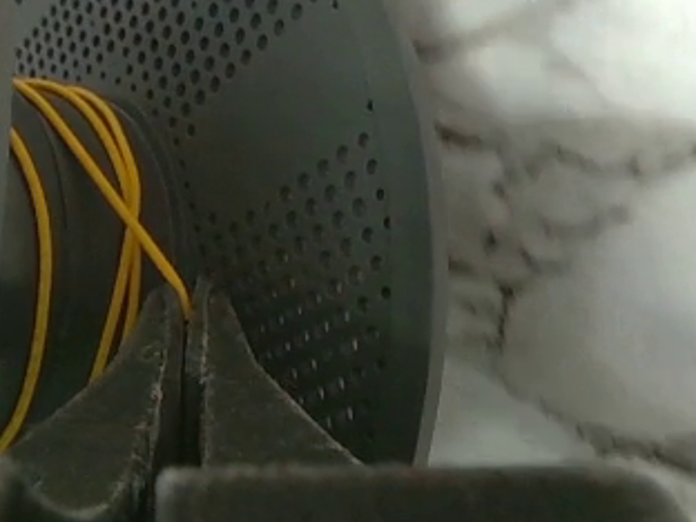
(1) In this image, which is closer: pixel 556,366 or pixel 63,418?
[A] pixel 556,366 [B] pixel 63,418
Solution: B
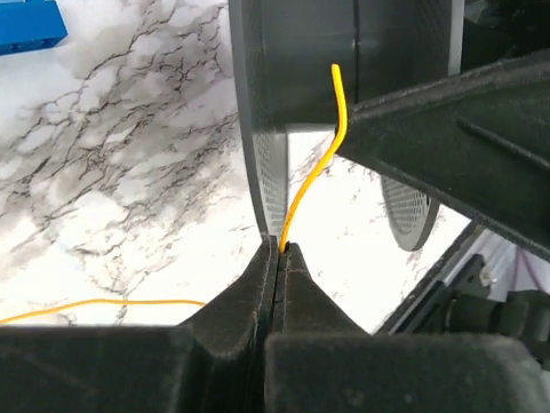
(2) In this image, which is closer: the black perforated spool at 310,41 or pixel 1,104?
[A] the black perforated spool at 310,41 [B] pixel 1,104
Solution: A
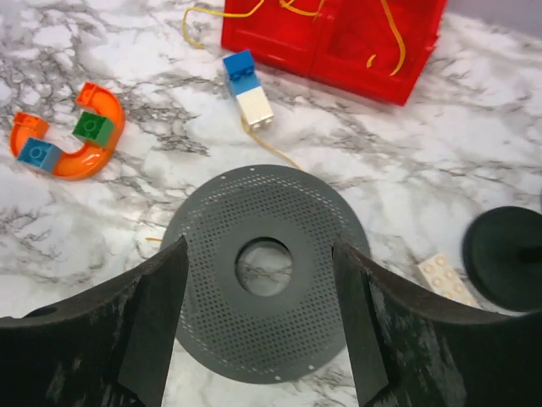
(3) In this image, which is closer: the blue-and-white block at 251,88 or the black perforated spool at 263,209?
[A] the blue-and-white block [B] the black perforated spool
Solution: B
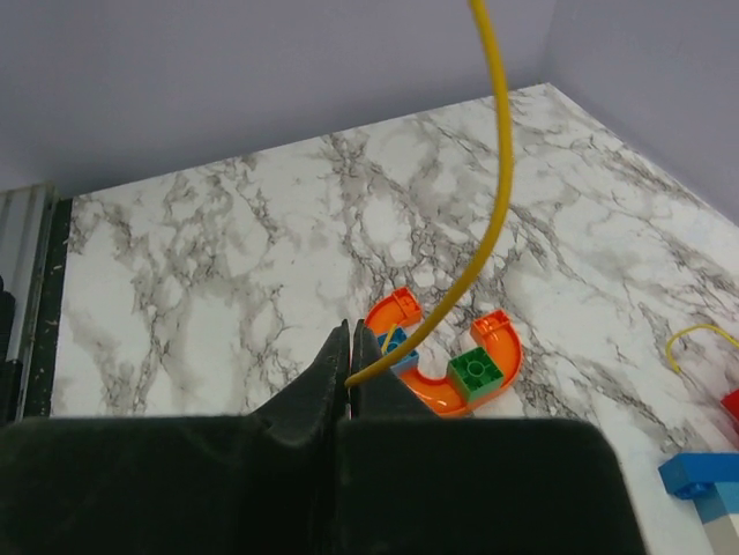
(4) In this image, which is closer: pixel 492,257 or pixel 490,148?
[A] pixel 490,148 [B] pixel 492,257
Solution: B
